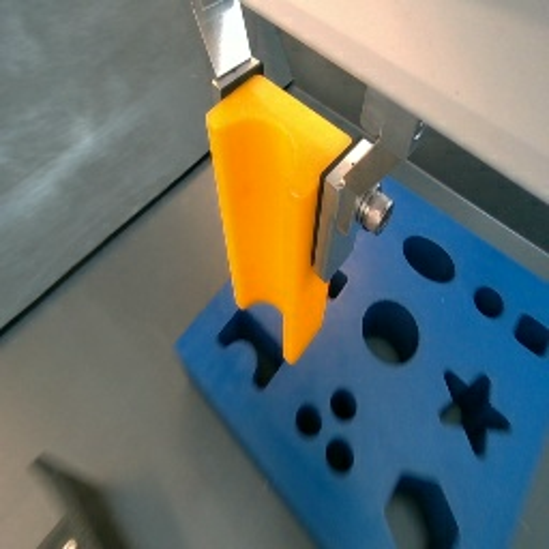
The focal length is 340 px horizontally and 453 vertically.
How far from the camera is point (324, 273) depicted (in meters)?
0.135

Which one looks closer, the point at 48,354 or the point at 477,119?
the point at 477,119

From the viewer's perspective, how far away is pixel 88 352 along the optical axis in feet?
1.052

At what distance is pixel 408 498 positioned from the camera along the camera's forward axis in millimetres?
246

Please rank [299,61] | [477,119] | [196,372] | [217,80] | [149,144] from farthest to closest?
[299,61] → [149,144] → [196,372] → [217,80] → [477,119]

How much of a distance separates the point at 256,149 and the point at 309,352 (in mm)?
150

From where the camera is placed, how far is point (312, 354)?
9.95 inches

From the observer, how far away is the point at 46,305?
1.139 feet

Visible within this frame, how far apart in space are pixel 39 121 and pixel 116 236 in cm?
11.6

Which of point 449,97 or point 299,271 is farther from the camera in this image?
point 299,271

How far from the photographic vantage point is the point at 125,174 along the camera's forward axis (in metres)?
0.385

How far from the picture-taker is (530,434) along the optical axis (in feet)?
0.719

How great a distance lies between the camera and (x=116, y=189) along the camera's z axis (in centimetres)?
38.1

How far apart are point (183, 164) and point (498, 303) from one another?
348 mm

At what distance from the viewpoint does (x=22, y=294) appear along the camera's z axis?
1.113 ft

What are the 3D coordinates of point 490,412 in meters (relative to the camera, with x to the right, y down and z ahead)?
(0.155, 0.073, 0.232)

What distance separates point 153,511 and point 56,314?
0.188m

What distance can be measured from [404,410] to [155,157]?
1.101 ft

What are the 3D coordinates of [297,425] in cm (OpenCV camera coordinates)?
(2.0, 8.1, 23.8)

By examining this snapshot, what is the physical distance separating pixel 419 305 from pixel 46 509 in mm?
320

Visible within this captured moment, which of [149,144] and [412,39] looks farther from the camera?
[149,144]

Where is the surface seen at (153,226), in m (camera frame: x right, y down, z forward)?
(-0.133, -0.042, 0.385)

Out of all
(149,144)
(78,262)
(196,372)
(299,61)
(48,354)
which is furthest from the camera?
(299,61)
